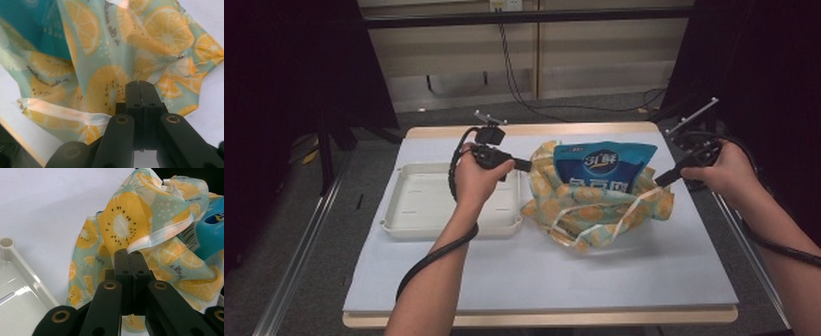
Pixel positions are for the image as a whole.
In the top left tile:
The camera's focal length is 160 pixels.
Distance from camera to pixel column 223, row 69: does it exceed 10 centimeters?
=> Yes
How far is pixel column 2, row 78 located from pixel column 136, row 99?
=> I get 31.4 centimeters.
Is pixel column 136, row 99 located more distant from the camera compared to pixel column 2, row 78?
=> No
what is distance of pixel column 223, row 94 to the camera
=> Roughly 21.3 centimeters.
